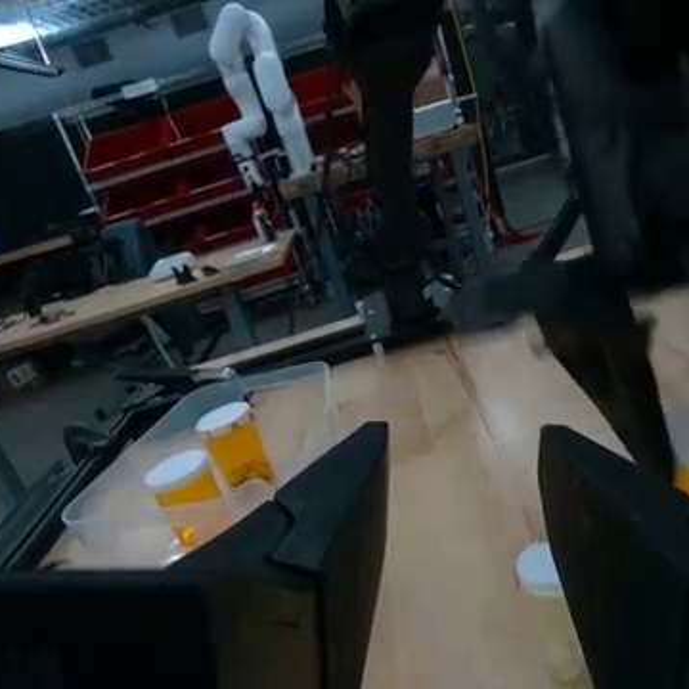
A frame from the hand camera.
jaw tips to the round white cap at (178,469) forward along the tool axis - 28.5 centimeters
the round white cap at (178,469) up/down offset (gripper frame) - 17.3 centimeters down
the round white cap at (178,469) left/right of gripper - Left
